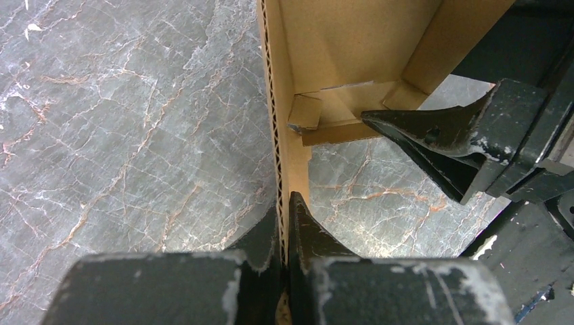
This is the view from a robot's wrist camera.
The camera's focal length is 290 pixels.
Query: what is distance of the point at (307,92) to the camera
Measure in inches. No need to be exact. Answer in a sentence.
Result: The range from the camera to the point at (307,92) is 8 in.
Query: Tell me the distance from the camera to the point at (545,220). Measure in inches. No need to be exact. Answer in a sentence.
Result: The distance from the camera to the point at (545,220) comes out to 10 in.
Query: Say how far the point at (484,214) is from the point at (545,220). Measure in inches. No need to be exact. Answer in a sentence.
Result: The point at (545,220) lies at a distance from the point at (484,214) of about 2 in.
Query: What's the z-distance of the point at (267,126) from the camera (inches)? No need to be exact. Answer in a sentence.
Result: The point at (267,126) lies at roughly 9 in from the camera.
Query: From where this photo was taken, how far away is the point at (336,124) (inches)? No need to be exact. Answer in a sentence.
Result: The estimated depth of the point at (336,124) from the camera is 9 in.
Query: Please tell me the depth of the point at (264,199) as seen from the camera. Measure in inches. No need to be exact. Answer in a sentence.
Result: Looking through the camera, the point at (264,199) is about 8 in away.
